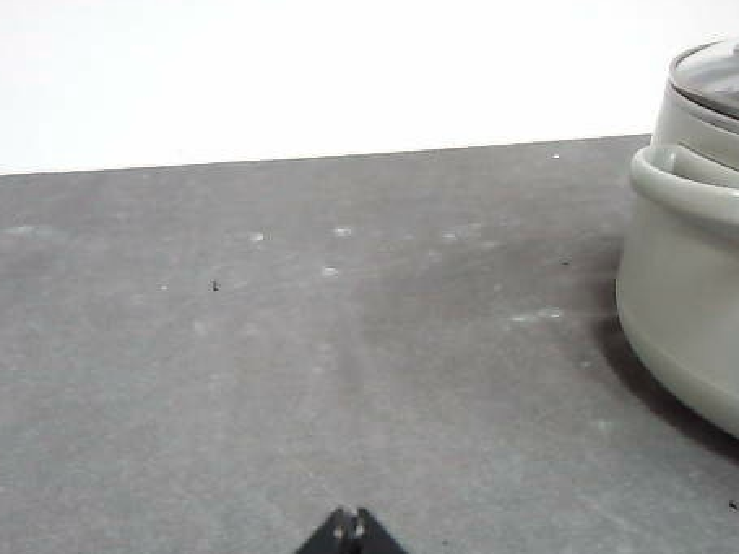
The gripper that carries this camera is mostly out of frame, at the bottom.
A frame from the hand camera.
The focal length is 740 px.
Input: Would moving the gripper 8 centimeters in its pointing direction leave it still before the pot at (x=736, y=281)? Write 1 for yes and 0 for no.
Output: 1
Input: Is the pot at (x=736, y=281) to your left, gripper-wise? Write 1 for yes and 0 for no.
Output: 0
